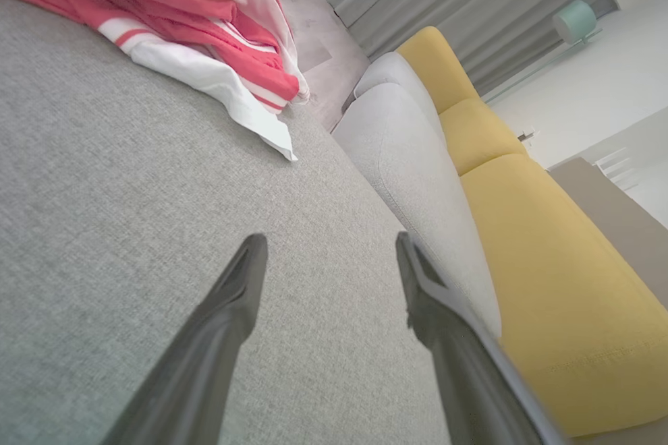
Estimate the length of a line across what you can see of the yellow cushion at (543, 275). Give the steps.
True size ≈ 112.4 cm
Endpoints: (467, 173), (652, 420)
Apparent size = √((652 − 467)² + (420 − 173)²) = 309 px
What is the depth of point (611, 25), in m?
2.69
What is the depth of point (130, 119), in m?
0.17
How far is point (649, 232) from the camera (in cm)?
114.4
